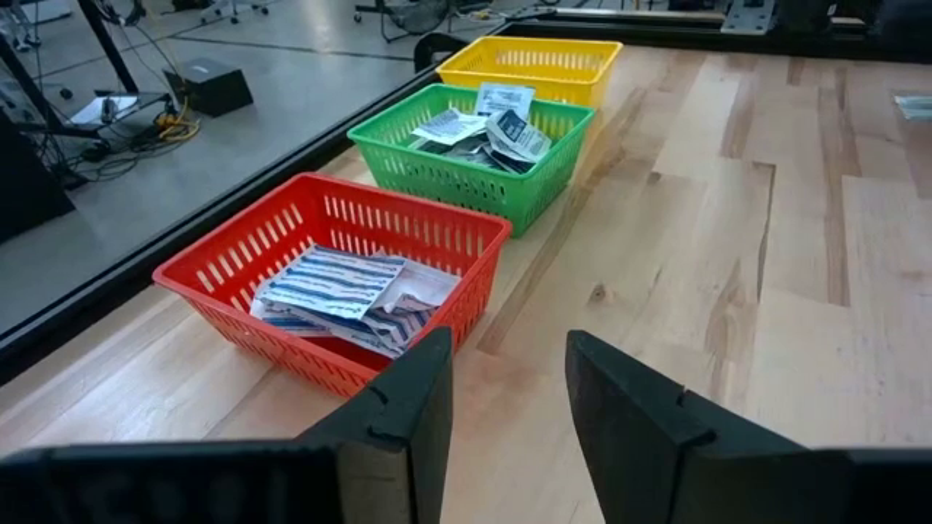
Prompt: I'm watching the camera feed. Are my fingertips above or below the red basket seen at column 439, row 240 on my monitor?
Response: The fingertips appear below the red basket seen at column 439, row 240 in the shot.

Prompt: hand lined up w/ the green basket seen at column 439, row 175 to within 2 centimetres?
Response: no

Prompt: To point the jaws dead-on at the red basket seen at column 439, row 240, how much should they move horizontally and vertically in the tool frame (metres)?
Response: It's 0.029 metres left and 0.025 metres down.

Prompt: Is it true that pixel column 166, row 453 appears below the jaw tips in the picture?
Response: Yes.

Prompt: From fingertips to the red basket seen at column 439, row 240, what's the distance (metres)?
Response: I estimate 0.173 metres.

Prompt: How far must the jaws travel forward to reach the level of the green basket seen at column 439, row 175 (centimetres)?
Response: Approx. 23.0 centimetres.

